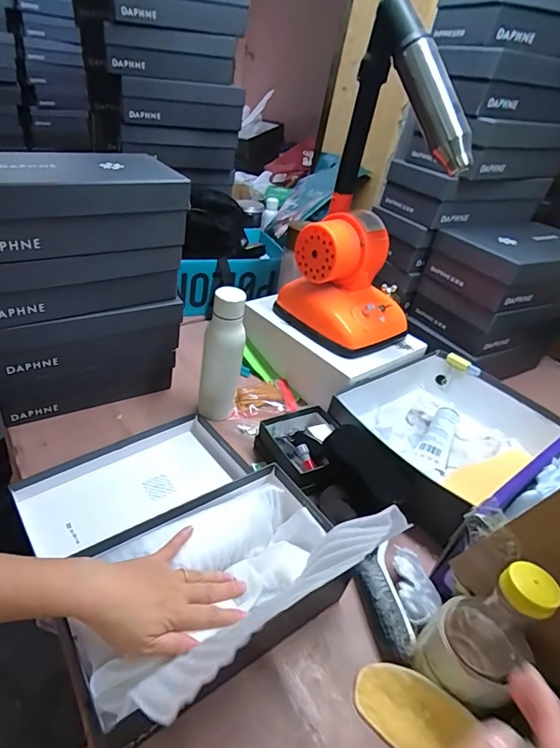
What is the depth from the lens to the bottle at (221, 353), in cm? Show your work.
Opposite edges: (230, 286), (215, 421)
Actual size across the view ≈ 22.3 cm
Size in pixels = sqrt((230 - 215)^2 + (421 - 286)^2) = 136 px
Focal length ≈ 430 px
Distance from the camera = focal length * actual size / size in pixels = 430 * 22.3 / 136 = 70.5 cm
